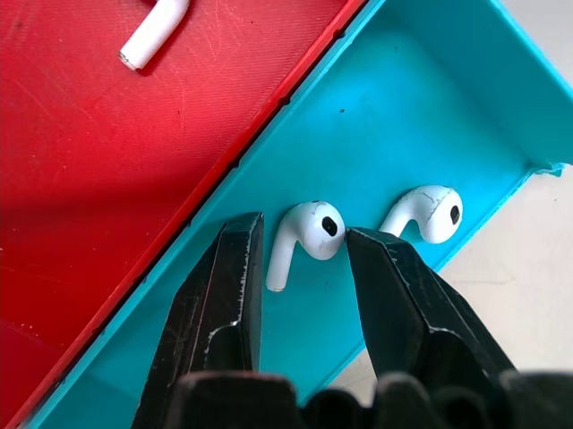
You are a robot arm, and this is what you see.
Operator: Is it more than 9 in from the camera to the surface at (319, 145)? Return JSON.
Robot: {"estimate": false}
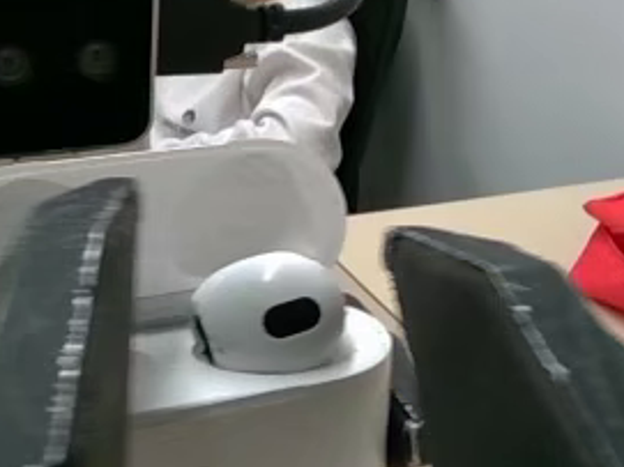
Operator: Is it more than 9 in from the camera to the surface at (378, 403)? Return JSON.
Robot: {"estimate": false}
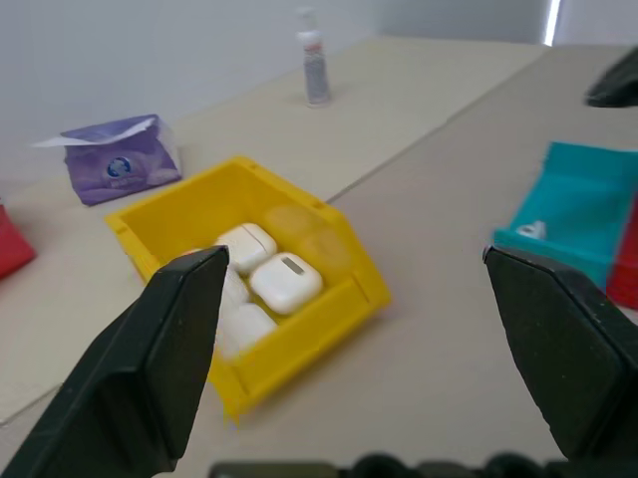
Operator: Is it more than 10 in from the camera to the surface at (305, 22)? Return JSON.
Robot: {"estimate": true}
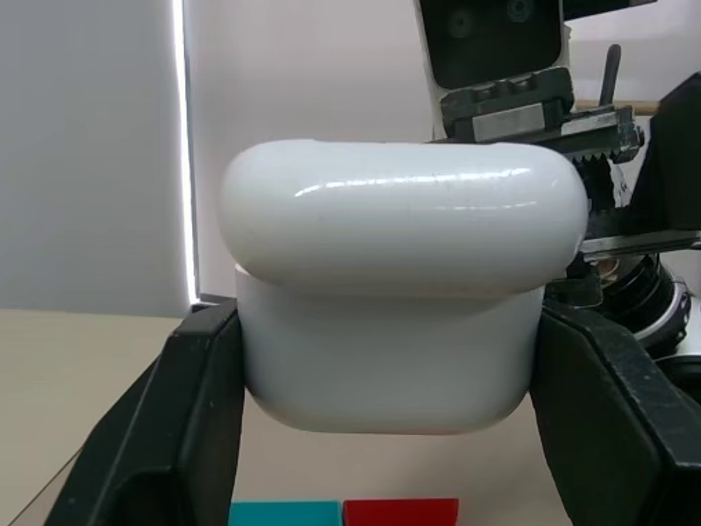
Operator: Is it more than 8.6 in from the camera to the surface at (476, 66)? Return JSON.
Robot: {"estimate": false}
